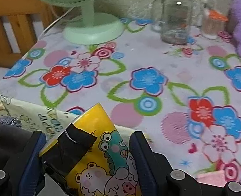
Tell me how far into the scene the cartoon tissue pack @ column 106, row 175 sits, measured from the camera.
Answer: The depth at the cartoon tissue pack @ column 106, row 175 is 3.9 inches.
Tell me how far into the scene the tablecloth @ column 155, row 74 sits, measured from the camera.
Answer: The depth at the tablecloth @ column 155, row 74 is 15.7 inches.
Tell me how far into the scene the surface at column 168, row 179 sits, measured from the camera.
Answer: The depth at the surface at column 168, row 179 is 3.1 inches.
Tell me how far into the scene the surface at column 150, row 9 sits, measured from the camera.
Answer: The depth at the surface at column 150, row 9 is 22.3 inches.
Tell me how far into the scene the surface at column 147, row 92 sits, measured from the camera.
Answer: The depth at the surface at column 147, row 92 is 14.3 inches.
